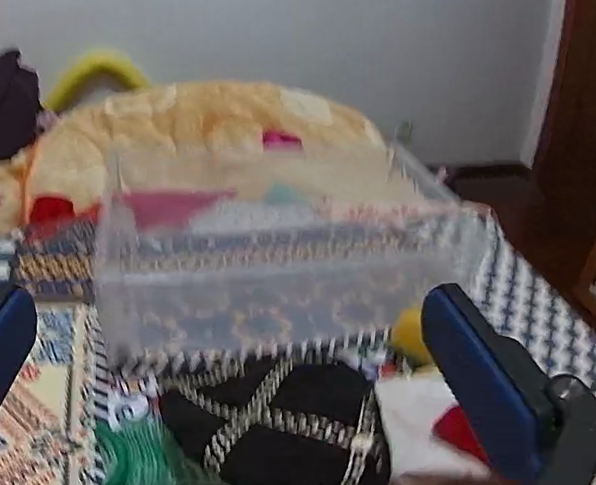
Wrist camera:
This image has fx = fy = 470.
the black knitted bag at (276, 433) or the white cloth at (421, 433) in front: The black knitted bag
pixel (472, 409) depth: 9.3 cm
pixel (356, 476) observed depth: 15.8 cm
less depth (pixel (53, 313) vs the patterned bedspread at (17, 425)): The patterned bedspread at (17, 425)
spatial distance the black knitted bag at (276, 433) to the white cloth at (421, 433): 7.4 cm
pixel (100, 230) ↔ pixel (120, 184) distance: 10.3 cm
